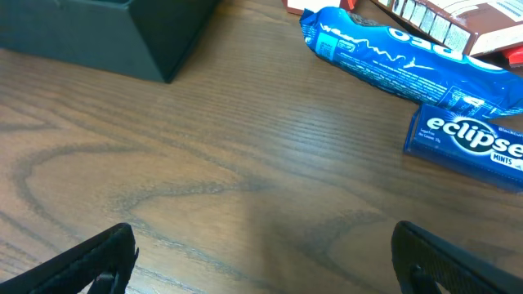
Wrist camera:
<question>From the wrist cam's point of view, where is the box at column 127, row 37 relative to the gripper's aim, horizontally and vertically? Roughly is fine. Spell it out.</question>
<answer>Ten centimetres left, six centimetres up</answer>
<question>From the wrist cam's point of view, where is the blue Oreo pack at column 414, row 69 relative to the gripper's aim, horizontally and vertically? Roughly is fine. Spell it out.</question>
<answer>Twelve centimetres right, four centimetres up</answer>
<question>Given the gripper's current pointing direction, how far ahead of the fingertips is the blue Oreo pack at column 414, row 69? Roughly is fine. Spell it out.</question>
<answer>Thirteen centimetres</answer>
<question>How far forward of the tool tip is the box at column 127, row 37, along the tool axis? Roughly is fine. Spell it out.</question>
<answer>Fifteen centimetres</answer>
